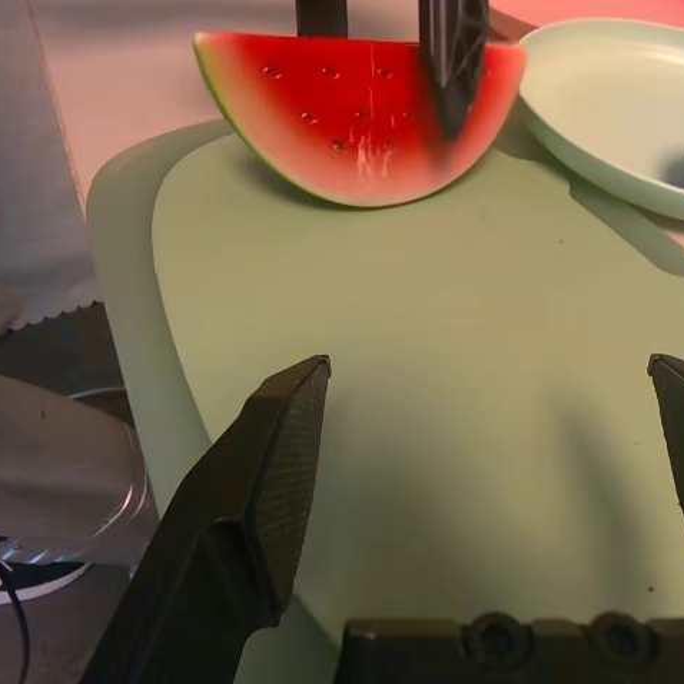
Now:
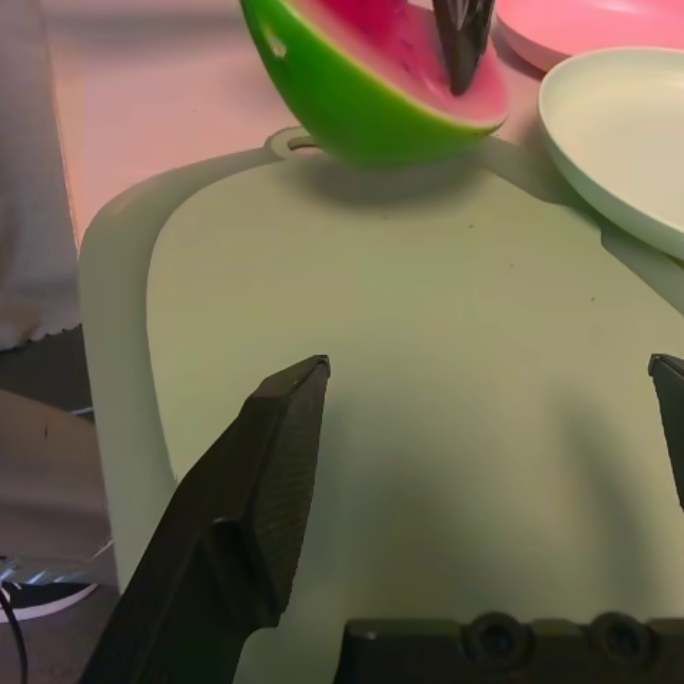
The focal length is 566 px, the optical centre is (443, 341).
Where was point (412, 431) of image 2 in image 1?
[404, 356]
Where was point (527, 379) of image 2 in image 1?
[504, 312]
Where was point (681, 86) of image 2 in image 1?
[644, 53]
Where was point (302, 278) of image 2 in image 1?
[297, 231]
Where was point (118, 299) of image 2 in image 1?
[128, 253]
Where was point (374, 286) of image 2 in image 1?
[363, 237]
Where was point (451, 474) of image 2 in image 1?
[439, 390]
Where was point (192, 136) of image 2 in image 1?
[183, 107]
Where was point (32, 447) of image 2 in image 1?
[27, 427]
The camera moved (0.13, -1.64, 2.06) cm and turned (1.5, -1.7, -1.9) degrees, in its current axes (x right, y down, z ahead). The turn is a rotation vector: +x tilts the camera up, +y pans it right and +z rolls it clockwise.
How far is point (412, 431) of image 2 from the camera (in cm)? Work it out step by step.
In image 1: (404, 356)
Lens distortion: small
Corrected for the turn = (404, 356) rotated by (-1.5, 1.7, 1.9) degrees = (420, 370)
Parallax in y = 370 - 431 = -61 px
Pixels from centre = 370 - 341 = 29 px
Depth = (focal length · move down - pixels from centre · move ahead) / parallax = (566 · (-1.64) - 29 · 2.06) / (-61) = (-928.24 - 59.74) / (-61) = -987.98 / (-61) = 16.2 cm
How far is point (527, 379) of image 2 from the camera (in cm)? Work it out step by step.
In image 1: (504, 312)
Lens distortion: small
Corrected for the turn = (504, 312) rotated by (-1.5, 1.7, 1.9) degrees = (522, 329)
Parallax in y = 329 - 379 = -50 px
Pixels from centre = 329 - 341 = -12 px
Depth = (focal length · move down - pixels from centre · move ahead) / parallax = (566 · (-1.64) - (-12) · 2.06) / (-50) = (-928.24 - (-24.72)) / (-50) = -903.52 / (-50) = 18.1 cm
